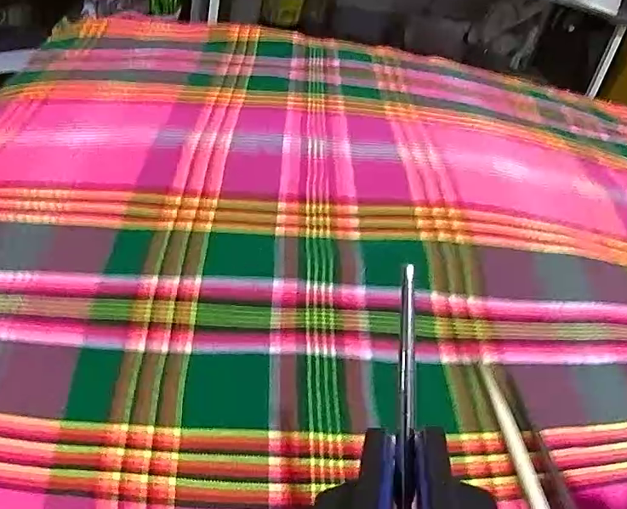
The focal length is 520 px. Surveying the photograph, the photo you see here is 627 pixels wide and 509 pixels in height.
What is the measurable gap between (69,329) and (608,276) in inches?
11.53

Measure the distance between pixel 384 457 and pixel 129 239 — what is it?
0.192 meters

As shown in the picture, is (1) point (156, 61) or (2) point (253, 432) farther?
(1) point (156, 61)

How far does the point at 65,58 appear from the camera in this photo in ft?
1.361

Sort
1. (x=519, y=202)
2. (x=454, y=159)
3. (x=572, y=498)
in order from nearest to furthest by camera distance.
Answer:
1. (x=572, y=498)
2. (x=519, y=202)
3. (x=454, y=159)

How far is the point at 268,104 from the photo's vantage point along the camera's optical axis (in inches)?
14.76

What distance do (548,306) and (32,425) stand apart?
24.9cm

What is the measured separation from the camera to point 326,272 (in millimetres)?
251

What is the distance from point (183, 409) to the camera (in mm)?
190

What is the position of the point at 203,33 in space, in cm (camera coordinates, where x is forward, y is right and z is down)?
(47.9, -11.4, -21.8)

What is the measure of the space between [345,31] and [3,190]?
130.7 cm

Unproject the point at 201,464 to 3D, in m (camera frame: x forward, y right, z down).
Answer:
(0.175, -0.042, 0.073)

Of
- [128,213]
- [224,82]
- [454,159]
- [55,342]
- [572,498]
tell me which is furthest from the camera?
[224,82]

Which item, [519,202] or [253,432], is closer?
[253,432]

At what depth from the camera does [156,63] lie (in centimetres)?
41.7

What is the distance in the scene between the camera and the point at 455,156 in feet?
1.139

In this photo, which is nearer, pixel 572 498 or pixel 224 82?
pixel 572 498

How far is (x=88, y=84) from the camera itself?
37.5 centimetres

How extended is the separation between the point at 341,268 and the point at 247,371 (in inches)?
2.90

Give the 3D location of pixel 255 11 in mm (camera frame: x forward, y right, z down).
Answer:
(1331, -178, -667)

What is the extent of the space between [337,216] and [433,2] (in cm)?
133.1

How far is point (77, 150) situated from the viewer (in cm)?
30.4

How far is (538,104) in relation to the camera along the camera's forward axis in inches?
18.66
